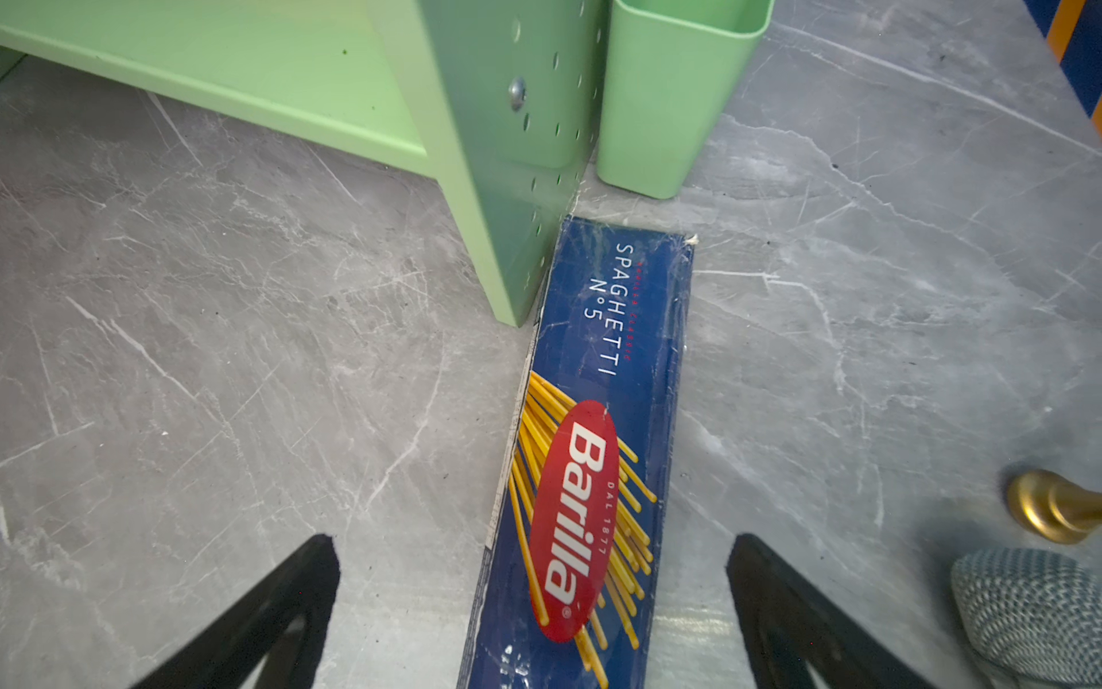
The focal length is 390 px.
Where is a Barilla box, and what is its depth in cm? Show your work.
Location: (596, 418)
Edges: (508, 451), (668, 478)
Apparent span = sqrt((668 - 508)^2 + (478 - 451)^2) = 162 px
Real span: about 7.0 cm
Distance = focal length * real span / apparent span = 390 * 7.0 / 162 = 16.9 cm
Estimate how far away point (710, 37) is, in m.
0.148
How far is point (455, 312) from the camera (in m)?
0.231
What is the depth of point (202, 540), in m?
0.198
